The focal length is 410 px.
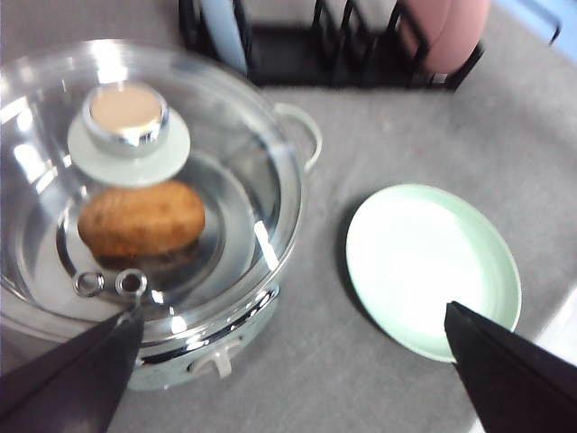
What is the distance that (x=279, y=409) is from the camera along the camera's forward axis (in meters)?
0.357

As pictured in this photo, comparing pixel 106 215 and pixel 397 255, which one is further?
pixel 397 255

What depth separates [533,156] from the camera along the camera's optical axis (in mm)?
613

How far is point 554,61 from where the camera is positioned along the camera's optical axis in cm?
76.9

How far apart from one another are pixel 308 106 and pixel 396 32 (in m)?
0.213

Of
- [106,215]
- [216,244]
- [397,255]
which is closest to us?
[106,215]

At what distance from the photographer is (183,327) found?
244mm

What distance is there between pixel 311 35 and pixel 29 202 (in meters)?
0.449

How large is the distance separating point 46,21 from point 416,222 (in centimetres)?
52.3

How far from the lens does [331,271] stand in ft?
1.433

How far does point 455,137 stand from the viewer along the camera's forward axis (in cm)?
59.3

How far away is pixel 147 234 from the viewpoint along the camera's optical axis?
1.020 feet

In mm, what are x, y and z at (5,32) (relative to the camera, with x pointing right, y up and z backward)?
(-352, 219, -487)

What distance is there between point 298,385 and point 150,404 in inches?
4.96

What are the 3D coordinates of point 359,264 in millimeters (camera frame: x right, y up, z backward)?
(64, -53, -444)

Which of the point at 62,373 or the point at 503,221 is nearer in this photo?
the point at 62,373

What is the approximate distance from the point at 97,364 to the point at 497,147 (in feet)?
2.053

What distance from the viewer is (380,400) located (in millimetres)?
382

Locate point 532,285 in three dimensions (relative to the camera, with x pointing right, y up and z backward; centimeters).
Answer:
(27.8, -8.4, -49.4)

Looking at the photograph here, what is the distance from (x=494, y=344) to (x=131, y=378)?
0.087 m

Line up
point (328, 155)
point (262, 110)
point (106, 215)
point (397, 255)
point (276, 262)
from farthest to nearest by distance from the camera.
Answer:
point (328, 155)
point (397, 255)
point (262, 110)
point (106, 215)
point (276, 262)

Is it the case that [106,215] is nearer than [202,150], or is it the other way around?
[106,215]

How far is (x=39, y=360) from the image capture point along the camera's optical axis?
0.263 feet
